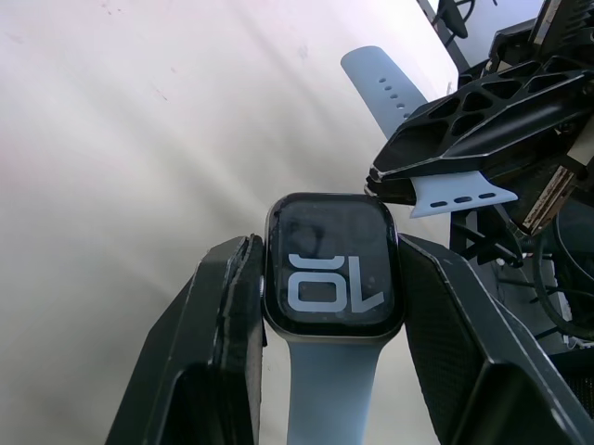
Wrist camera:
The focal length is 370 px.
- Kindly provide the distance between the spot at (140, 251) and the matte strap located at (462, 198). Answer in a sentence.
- The distance separating the spot at (140, 251) and the matte strap located at (462, 198) is roughly 100 millimeters.
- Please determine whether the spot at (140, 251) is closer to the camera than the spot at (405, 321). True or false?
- false
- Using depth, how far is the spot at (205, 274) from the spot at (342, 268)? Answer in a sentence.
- Measured point to point, the spot at (205, 274) and the spot at (342, 268) are 33 millimeters apart.
